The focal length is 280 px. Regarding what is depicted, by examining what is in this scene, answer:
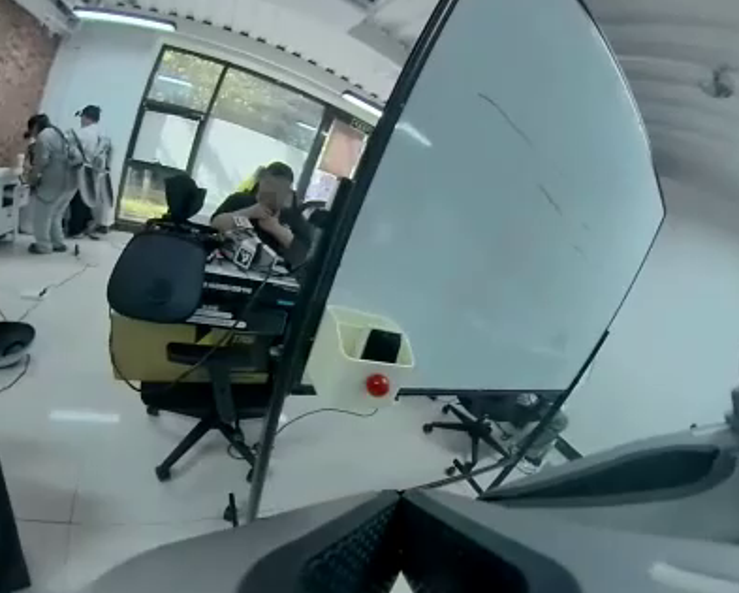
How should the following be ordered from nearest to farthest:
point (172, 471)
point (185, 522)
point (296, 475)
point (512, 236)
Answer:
1. point (512, 236)
2. point (185, 522)
3. point (172, 471)
4. point (296, 475)

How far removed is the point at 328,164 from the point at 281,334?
3.39 metres

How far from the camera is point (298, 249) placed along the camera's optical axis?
4.029 feet

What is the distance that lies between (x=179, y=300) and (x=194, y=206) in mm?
364

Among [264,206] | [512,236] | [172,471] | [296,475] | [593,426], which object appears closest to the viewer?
[512,236]

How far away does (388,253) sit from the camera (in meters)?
0.41

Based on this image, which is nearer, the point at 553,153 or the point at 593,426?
the point at 553,153

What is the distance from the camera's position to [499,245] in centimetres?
48.7

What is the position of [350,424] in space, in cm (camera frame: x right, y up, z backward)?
(-11.2, -72.1, -149.8)

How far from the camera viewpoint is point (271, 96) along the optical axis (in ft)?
10.16

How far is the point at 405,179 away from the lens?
0.37m

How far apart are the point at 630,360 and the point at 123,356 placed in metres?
3.00

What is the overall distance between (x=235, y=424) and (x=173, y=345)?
48.5cm

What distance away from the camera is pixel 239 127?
3.05 meters

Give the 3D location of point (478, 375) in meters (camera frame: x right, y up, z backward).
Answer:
(0.262, -0.186, -0.631)

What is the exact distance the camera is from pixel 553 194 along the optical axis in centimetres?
49.1

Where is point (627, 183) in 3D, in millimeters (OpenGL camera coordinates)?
(691, 336, -594)

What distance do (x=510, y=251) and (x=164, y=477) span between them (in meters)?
1.30

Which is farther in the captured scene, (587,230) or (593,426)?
(593,426)

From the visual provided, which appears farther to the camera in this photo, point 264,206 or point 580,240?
point 264,206

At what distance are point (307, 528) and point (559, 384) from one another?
1.16 meters

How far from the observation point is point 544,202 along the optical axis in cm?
48.9

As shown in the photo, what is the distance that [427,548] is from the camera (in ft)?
0.23
